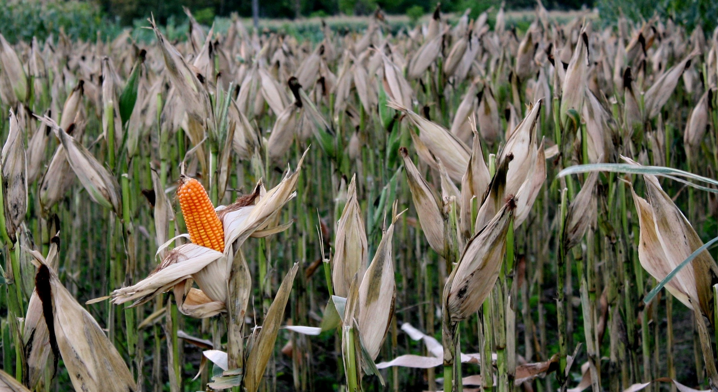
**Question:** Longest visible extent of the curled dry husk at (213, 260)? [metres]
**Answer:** It comes to about 0.39 m.

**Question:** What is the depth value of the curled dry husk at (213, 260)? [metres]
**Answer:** Looks like 1.61 m.

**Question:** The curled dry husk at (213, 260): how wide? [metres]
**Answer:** Maybe 0.10 m.

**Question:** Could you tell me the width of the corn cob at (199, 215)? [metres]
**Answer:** Best guess: 0.06 m.

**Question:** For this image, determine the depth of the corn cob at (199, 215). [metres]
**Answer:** Its depth is about 1.65 m.

